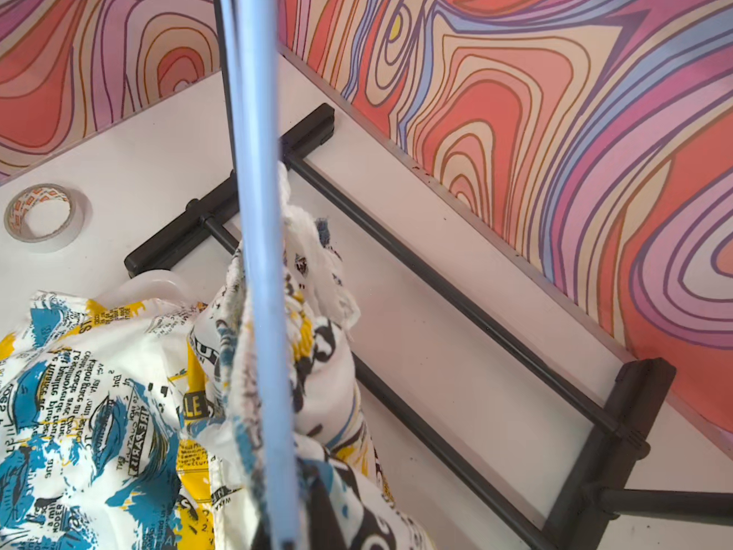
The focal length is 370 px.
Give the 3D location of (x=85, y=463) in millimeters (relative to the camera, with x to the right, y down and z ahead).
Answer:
(-196, 123, 223)

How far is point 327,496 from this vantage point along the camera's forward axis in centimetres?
8.3

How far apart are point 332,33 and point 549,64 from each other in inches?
13.42

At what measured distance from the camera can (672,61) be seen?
1.363 ft

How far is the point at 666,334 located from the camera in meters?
0.547

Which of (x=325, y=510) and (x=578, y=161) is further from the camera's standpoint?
(x=578, y=161)

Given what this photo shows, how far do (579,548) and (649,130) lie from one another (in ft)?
1.308

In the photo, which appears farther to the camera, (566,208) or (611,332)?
(611,332)

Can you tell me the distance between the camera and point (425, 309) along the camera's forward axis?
0.523 m

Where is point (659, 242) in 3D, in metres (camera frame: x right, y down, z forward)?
(0.323, -0.032, 0.500)

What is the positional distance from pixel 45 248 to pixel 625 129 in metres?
0.696

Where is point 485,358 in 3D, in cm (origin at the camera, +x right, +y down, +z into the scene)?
(14.5, 10.2, 51.2)

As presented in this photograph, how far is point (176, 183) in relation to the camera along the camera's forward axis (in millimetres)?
514

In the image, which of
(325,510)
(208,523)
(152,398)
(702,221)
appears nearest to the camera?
(325,510)

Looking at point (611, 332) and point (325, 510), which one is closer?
point (325, 510)

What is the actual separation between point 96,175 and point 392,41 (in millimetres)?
471

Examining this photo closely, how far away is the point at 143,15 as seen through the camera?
1.737 ft

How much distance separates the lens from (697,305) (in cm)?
50.8

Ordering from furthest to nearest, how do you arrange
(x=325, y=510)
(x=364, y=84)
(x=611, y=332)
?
(x=364, y=84) > (x=611, y=332) > (x=325, y=510)

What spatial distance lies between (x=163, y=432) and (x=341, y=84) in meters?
0.605

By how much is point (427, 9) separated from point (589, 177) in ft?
0.928

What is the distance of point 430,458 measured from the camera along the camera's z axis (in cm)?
44.0

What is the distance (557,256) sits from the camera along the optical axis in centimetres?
58.8
